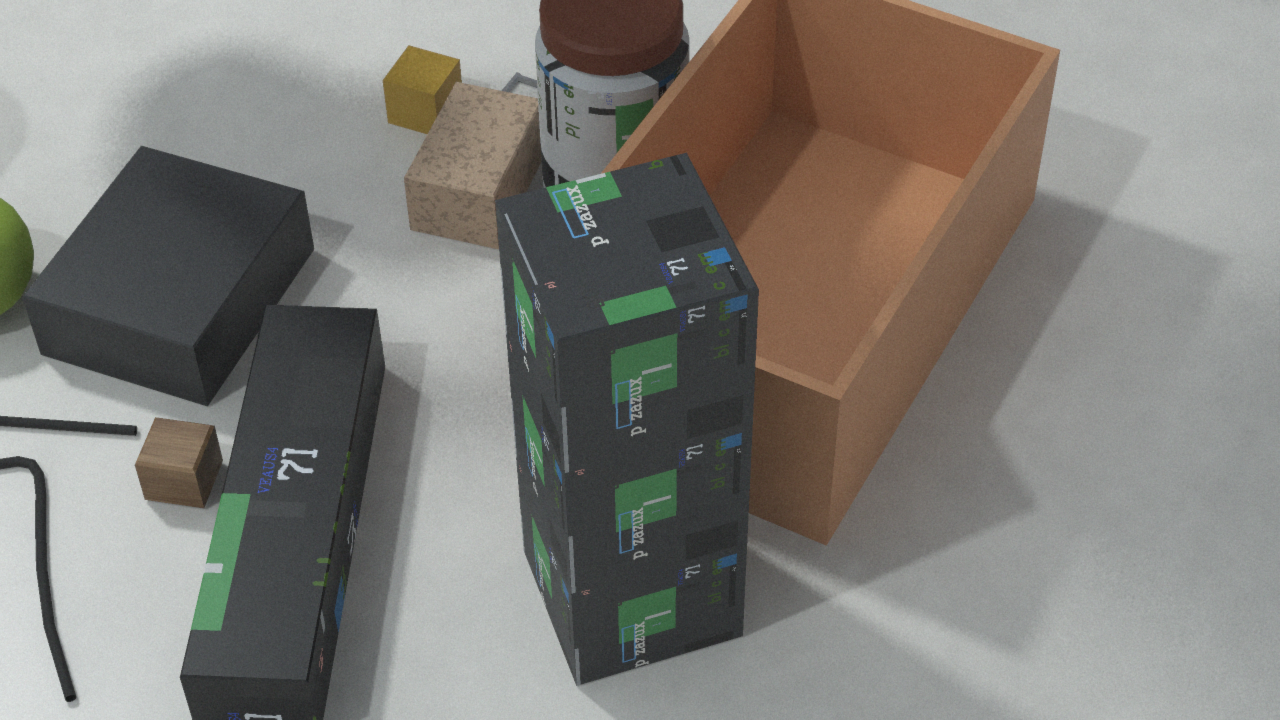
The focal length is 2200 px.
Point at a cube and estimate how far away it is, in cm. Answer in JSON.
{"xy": [419, 87], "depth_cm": 100.4}
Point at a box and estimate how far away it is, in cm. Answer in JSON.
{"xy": [287, 519], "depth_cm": 82.7}
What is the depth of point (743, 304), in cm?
69.3
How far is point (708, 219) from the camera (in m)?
0.710
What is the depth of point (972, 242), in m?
0.904
